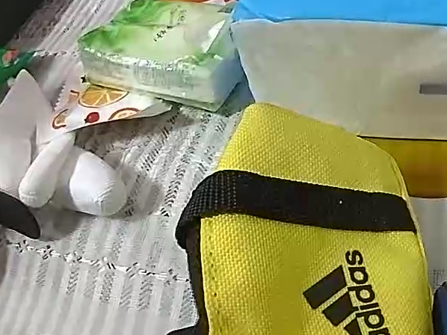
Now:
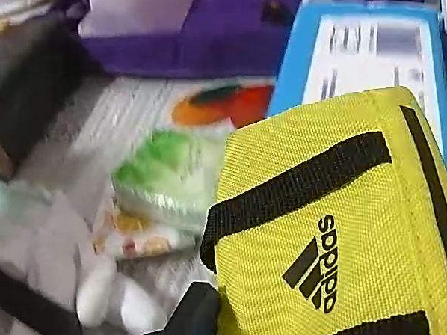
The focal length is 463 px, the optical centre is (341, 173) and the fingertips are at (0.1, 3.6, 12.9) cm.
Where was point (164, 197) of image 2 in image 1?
[136, 60]
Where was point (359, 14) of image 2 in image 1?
out of view
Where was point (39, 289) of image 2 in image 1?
out of view
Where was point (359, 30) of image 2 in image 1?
out of view
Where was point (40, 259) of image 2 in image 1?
out of view
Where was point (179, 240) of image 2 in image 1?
[152, 106]
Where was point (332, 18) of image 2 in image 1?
out of view
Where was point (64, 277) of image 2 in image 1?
[17, 162]
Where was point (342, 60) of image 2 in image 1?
out of view
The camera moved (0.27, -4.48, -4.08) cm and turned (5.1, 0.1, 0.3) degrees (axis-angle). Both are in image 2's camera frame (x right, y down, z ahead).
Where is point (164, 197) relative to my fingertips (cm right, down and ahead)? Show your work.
Match in image 1: (136, 60)
Lens distortion: too large to triangulate
Depth ≈ 22.0 cm
Right of the camera ≈ -8.9 cm
Down from the camera ≈ 1.2 cm
Offset = (right, down, depth) - fingertips = (-8.9, 1.2, 22.0) - (0.1, 3.6, 12.9) = (-9.0, -2.4, 9.1) cm
Between the fingers? no
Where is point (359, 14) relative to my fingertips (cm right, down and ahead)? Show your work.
Match in image 1: out of view, so can't triangulate
Depth ≈ 26.5 cm
Right of the camera ≈ 1.1 cm
Down from the camera ≈ -9.5 cm
Offset = (right, down, depth) - fingertips = (1.1, -9.5, 26.5) - (0.1, 3.6, 12.9) = (1.0, -13.1, 13.6) cm
Between the fingers? no
